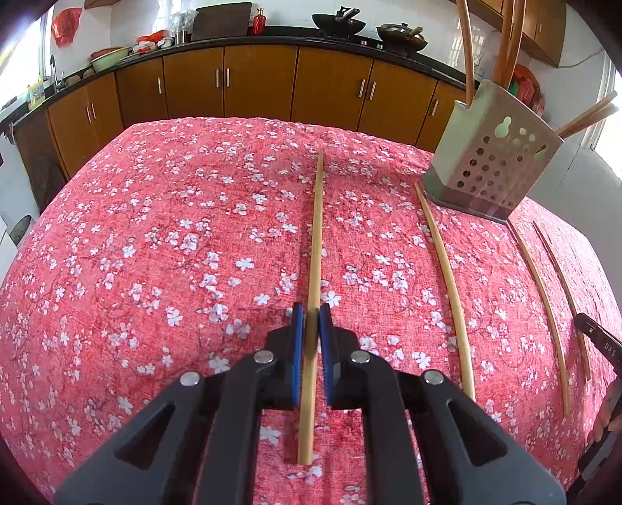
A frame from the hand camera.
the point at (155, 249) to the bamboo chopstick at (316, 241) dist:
12cm
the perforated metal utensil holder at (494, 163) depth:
18cm
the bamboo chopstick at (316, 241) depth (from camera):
17cm
